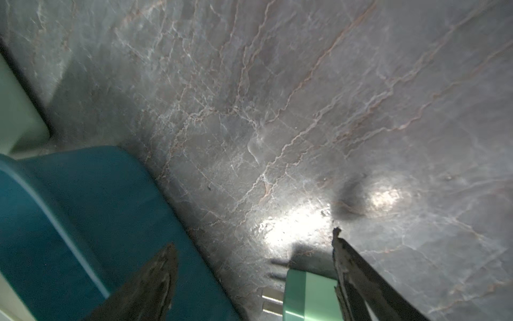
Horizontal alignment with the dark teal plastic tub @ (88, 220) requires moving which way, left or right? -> Left
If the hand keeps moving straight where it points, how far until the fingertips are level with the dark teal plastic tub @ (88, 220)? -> 0.4 in
